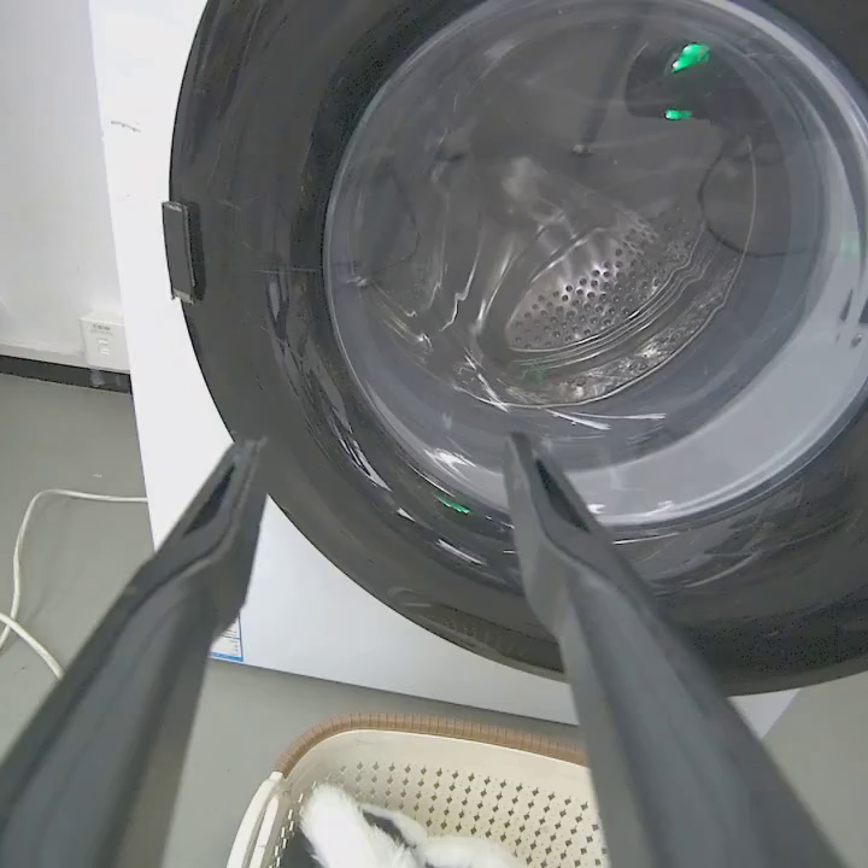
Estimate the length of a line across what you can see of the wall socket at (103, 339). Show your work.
Physical size ≈ 11.3 cm
Edges: (100, 312), (108, 370)
Apparent size = √((108 − 100)² + (370 − 312)²) = 59 px
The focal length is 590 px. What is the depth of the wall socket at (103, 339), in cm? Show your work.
Depth = focal length × physical size / apparent size = 590 × 11.3 / 59 = 113.0 cm
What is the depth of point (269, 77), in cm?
32.5
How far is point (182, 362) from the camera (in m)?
0.441
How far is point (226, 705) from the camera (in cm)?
60.4
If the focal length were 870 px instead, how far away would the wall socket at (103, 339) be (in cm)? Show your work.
Depth = focal length × physical size / apparent size = 870 × 11.3 / 59 = 166.6 cm
